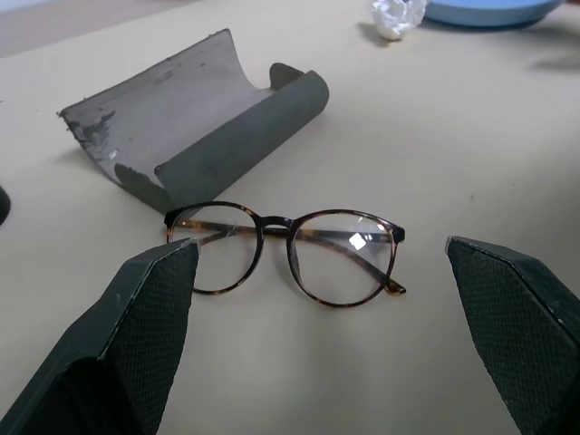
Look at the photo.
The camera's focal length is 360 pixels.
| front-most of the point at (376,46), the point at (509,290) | point at (509,290) |
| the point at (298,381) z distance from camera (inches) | 5.5 |
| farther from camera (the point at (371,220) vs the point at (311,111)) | point at (311,111) |
